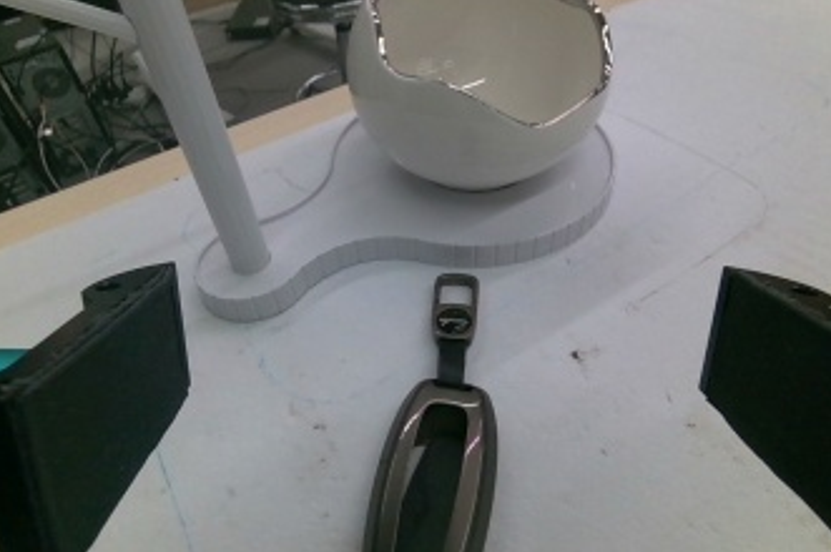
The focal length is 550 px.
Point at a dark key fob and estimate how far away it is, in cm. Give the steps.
Pixel: (435, 457)
Edges: (396, 412), (495, 428)
Apparent size = √((495 - 396)² + (428 - 412)²) = 100 px
Physical size ≈ 3.7 cm
Distance from the camera = focal length · physical size / apparent size = 550 · 3.7 / 100 = 20.4 cm
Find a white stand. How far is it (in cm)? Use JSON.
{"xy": [410, 222], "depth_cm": 28.6}
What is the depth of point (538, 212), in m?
0.287
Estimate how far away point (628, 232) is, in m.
0.289
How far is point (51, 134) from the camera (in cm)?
142.6
